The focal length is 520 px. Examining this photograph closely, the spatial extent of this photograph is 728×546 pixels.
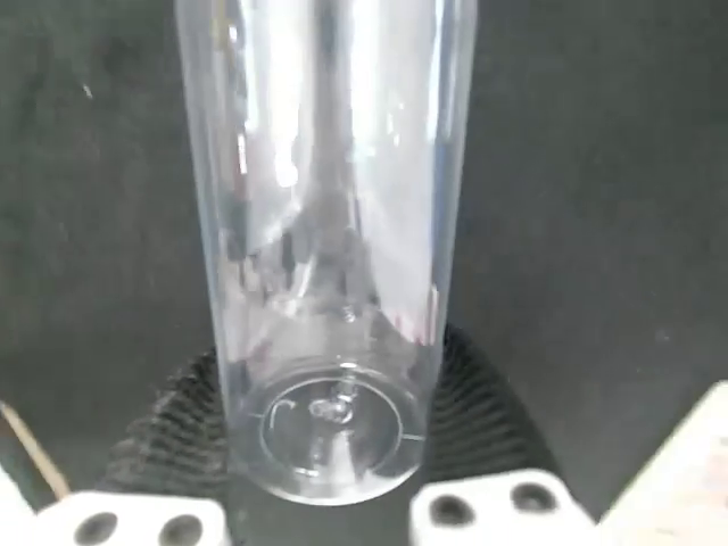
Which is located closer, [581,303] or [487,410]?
[487,410]

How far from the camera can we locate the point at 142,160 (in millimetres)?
122

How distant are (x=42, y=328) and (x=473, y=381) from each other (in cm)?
11.2

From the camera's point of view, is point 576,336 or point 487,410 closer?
point 487,410

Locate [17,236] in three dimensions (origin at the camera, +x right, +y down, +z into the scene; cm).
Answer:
(-8.3, -0.8, 12.6)

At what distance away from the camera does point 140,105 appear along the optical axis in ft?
0.384

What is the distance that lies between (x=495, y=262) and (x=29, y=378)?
0.132m

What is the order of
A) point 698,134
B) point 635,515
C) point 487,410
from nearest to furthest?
point 487,410, point 698,134, point 635,515

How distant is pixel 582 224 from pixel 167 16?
11.4 centimetres

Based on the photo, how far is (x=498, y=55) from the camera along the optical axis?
12.0 cm

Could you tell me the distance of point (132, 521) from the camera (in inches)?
2.95

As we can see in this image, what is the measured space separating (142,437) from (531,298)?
107 mm

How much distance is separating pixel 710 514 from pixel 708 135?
14.6 cm

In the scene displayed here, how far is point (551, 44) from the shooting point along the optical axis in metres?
0.121

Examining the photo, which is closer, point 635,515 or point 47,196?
point 47,196

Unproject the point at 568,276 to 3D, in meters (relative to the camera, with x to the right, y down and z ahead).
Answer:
(0.060, 0.003, 0.146)

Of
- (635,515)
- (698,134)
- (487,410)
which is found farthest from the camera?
(635,515)

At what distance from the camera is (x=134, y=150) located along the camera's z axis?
12.1 cm

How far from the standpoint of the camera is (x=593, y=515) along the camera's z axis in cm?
18.6

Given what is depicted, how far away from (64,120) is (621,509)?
0.697ft

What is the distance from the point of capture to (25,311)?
0.440ft

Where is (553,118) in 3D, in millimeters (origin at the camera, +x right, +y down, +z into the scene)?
(48, -37, 128)

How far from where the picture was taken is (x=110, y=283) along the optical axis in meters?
0.134
